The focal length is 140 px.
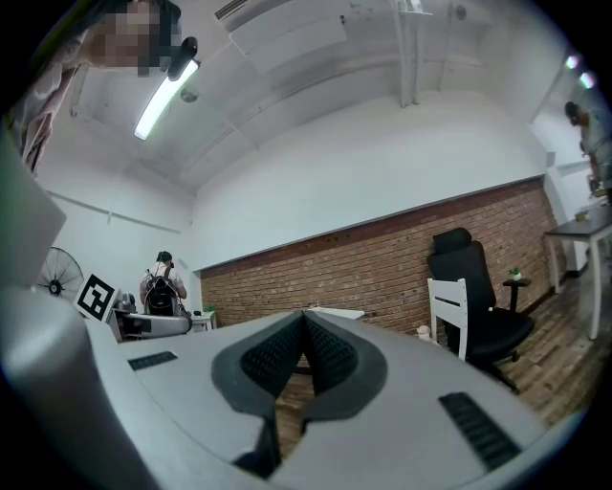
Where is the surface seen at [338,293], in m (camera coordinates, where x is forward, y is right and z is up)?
(1.265, 0.286, -0.470)

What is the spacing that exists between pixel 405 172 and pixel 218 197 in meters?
2.539

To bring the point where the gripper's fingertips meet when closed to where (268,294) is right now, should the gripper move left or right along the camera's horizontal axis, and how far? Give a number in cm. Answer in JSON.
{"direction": "left", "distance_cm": 43.9}

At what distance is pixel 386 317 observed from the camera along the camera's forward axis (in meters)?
1.064

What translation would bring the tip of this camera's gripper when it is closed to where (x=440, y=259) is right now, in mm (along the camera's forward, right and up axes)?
(775, 1033, -84)

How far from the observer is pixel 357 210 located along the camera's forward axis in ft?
3.969

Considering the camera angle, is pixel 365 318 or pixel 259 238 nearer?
pixel 365 318

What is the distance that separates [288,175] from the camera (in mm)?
1570

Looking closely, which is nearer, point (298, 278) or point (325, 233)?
point (325, 233)

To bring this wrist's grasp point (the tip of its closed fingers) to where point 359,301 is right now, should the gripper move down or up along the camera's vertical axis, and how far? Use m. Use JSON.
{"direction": "down", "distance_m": 0.475}

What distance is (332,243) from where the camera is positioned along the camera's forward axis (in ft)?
4.532

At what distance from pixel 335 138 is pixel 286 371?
1883mm

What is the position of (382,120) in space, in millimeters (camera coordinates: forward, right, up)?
(1244, 846, 1390)

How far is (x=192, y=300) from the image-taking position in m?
1.927

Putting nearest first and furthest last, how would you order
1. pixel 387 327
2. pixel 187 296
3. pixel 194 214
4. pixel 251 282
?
pixel 387 327, pixel 251 282, pixel 187 296, pixel 194 214

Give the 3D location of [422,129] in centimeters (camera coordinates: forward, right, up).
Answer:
(105.0, 121.2, 119.2)

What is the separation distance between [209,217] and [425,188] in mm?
2821

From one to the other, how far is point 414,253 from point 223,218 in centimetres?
234.1

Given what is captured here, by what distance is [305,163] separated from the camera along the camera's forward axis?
59.43 inches

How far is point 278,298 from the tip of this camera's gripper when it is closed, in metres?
1.523

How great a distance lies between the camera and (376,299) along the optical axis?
1.132m

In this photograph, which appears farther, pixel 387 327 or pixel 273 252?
pixel 273 252

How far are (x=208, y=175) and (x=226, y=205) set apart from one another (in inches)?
38.98

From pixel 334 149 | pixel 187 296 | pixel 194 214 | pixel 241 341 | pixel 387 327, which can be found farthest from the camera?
pixel 194 214

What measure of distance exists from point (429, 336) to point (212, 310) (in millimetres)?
2424

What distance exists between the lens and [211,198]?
216.9 centimetres

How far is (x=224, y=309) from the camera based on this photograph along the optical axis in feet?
5.860
